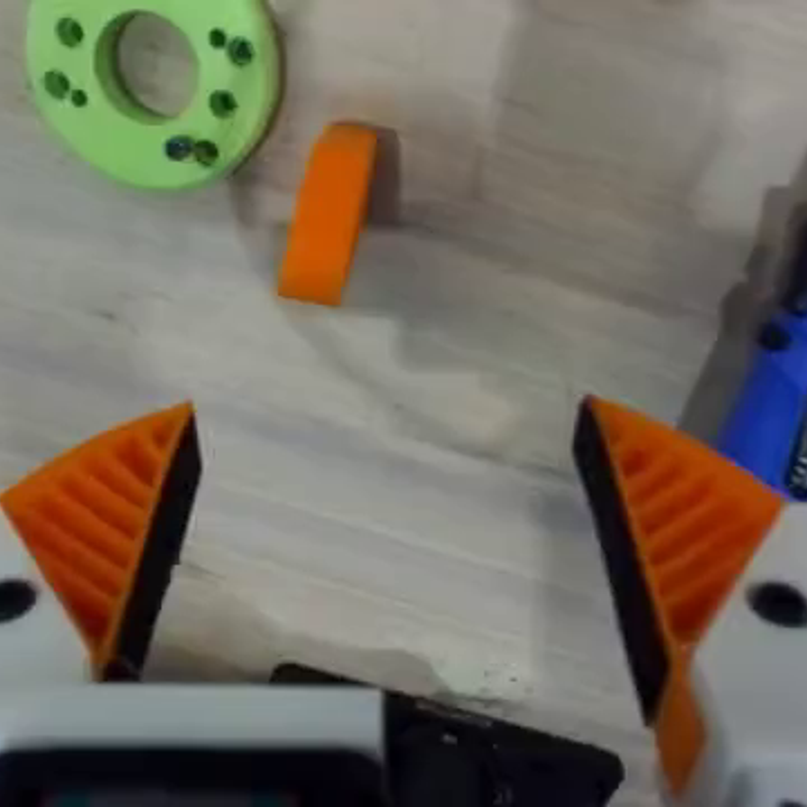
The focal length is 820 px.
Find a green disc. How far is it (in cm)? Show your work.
Pixel: (162, 153)
Endpoints: (34, 94), (279, 94)
Size in the image = 279 - 34 = 245 px
Physical size ≈ 8.9 cm
Depth = focal length × physical size / size in the image = 820 × 8.9 / 245 = 29.8 cm
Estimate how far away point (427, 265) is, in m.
0.34
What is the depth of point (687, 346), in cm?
34.5
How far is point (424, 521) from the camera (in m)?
0.39
